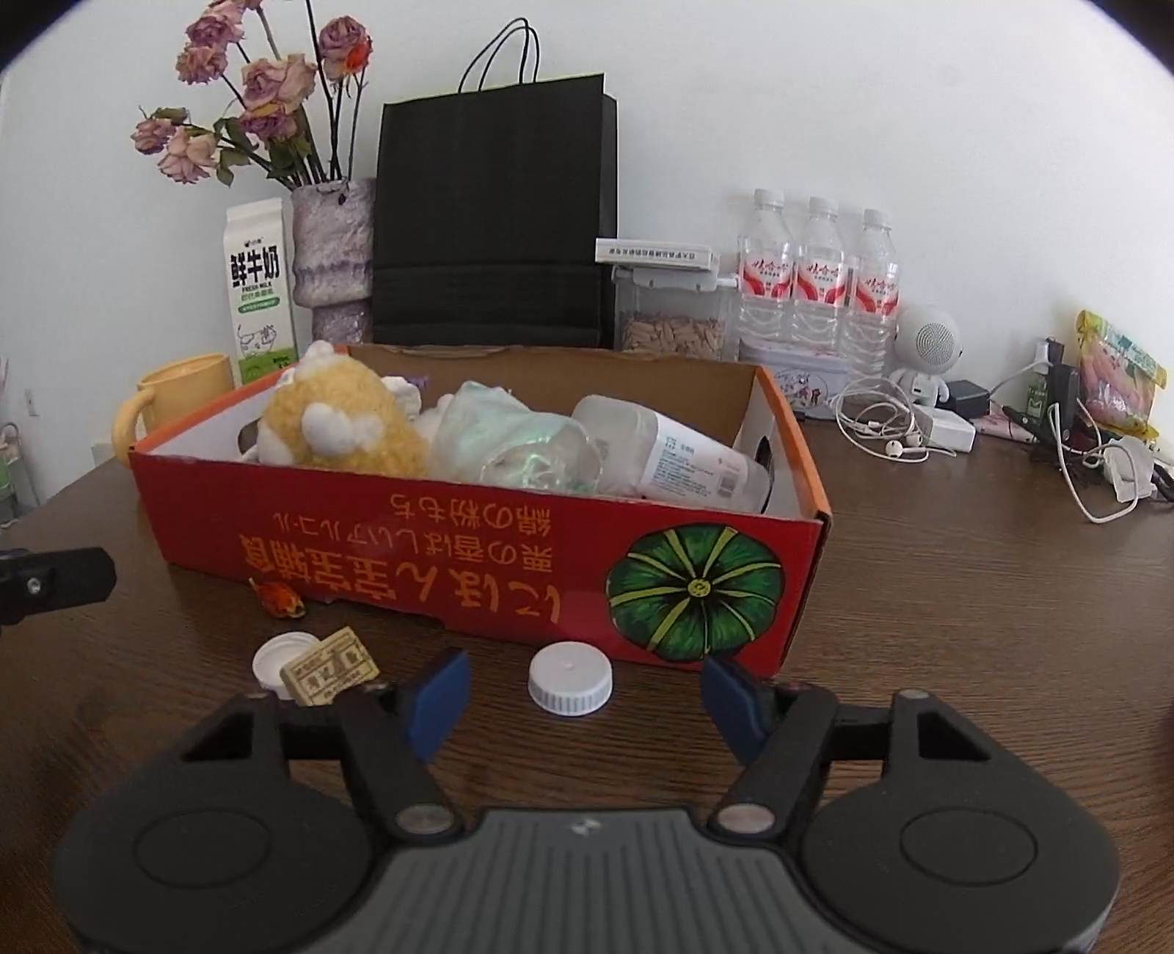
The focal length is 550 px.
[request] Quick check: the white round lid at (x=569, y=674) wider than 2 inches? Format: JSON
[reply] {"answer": false}
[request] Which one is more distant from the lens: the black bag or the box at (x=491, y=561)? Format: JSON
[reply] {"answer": "black bag"}
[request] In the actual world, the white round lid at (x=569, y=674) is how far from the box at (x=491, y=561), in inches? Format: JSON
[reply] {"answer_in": 1.9}
